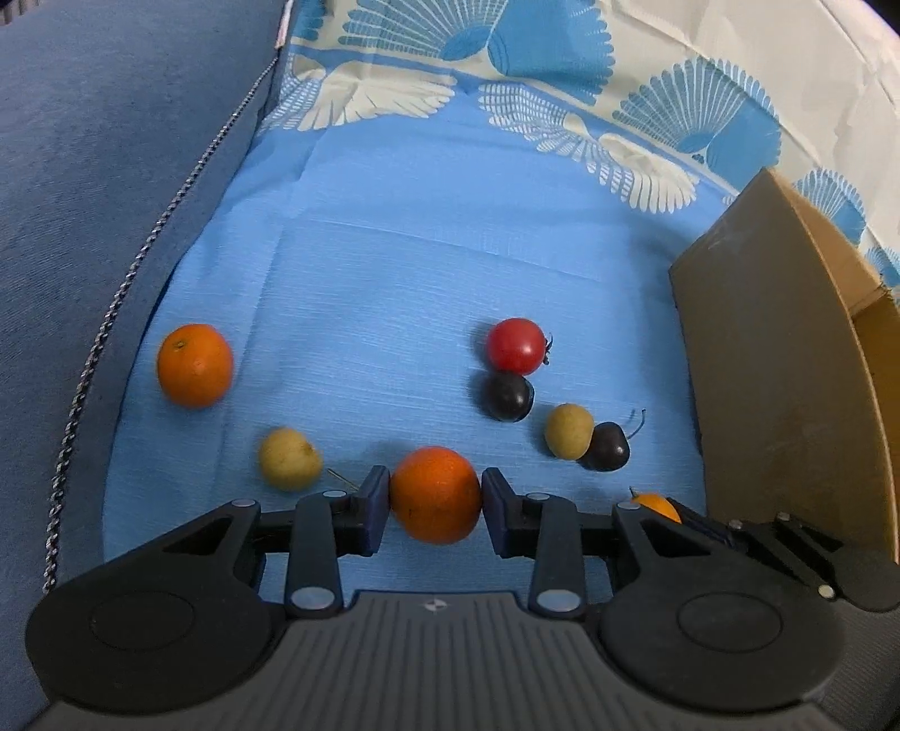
Question: If rows were numbered upward starting from the bottom edge, which of the tan round fruit near <288, 460> or the red tomato near <517, 343> would be in a higher-numbered row?
Answer: the red tomato

Question: After turning this image a quarter turn counterclockwise, is the red tomato near <517, 343> below or above the tan round fruit near <288, 460>?
Answer: above

Question: If your gaze crosses the photo side to side and lands on the tan round fruit near <288, 460> earlier than the red tomato near <517, 343>, which edge is it heading toward, right or left?
Answer: right

Question: Suppose the photo is turned upside down. Does the tan round fruit near <288, 460> end up nearer the top than the red tomato near <517, 343>?
Answer: yes

